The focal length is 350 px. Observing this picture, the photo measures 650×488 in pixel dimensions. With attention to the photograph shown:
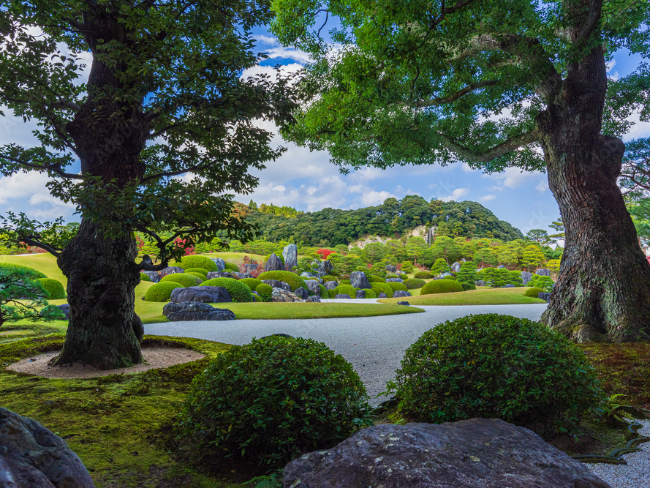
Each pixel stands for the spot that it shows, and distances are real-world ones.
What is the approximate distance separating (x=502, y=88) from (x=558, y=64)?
975 millimetres

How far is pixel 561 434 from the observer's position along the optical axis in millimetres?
2644

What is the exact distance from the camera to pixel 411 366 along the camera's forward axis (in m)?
2.84

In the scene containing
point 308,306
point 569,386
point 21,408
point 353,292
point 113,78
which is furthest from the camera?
point 353,292

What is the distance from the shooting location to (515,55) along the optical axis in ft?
21.4

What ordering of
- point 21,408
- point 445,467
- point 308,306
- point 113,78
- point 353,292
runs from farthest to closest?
point 353,292
point 308,306
point 113,78
point 21,408
point 445,467

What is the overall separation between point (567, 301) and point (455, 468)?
235 inches

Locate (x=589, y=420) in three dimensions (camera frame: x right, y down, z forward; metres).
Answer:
(2.34, 1.55, 3.04)

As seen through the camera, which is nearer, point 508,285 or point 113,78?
point 113,78

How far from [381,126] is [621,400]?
617cm

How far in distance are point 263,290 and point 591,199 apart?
14094 millimetres

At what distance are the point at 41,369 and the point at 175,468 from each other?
385 cm

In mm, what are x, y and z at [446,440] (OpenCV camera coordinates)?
(616, 997, 1756)

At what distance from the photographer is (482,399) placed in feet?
8.30

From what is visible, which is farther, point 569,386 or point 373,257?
point 373,257

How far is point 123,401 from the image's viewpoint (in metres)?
3.50

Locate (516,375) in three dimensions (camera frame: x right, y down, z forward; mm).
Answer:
(1387, 953, 2500)

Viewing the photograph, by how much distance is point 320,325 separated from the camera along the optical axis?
945 centimetres

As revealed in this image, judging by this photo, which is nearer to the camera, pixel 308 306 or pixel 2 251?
pixel 308 306

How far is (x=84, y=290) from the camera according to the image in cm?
479

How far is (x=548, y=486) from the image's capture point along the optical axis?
4.83 feet

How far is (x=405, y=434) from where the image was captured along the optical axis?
1.76m

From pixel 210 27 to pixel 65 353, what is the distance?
4.90m
